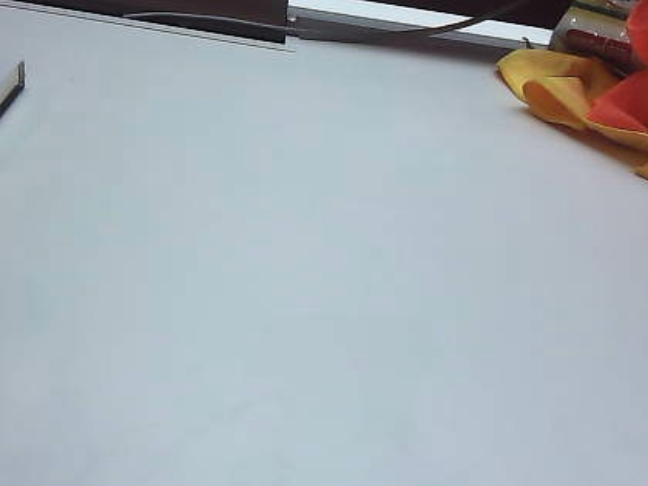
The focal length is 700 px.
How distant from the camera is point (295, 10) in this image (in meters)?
0.777

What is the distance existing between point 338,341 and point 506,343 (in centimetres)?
8.7

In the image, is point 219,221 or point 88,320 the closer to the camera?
point 88,320

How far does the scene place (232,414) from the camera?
283mm

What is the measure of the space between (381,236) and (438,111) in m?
0.227

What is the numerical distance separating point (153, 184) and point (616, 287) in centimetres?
28.0

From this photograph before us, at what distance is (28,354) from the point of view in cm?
28.8

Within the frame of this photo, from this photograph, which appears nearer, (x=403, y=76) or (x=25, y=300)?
(x=25, y=300)

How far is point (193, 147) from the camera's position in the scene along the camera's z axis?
18.55 inches

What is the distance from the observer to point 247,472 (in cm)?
26.1

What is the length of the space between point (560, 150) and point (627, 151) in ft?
0.216

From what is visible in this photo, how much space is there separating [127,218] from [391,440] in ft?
0.631

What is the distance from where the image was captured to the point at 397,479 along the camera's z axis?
273mm

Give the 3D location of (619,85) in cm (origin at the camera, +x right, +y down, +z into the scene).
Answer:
(26.5, -14.2, 65.3)

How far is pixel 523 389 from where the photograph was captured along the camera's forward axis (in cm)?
33.1

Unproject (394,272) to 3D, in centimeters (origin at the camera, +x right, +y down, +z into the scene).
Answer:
(3.9, 1.6, 39.1)

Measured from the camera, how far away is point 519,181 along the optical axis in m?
0.520

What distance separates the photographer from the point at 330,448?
0.916 feet

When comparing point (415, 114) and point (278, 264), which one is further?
point (415, 114)

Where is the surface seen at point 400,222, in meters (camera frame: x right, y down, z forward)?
(0.047, -0.012, 0.438)

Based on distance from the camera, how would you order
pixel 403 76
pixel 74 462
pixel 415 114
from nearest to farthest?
pixel 74 462, pixel 415 114, pixel 403 76

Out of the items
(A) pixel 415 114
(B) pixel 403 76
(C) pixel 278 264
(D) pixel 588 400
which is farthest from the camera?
(B) pixel 403 76

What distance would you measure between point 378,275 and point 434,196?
0.363ft
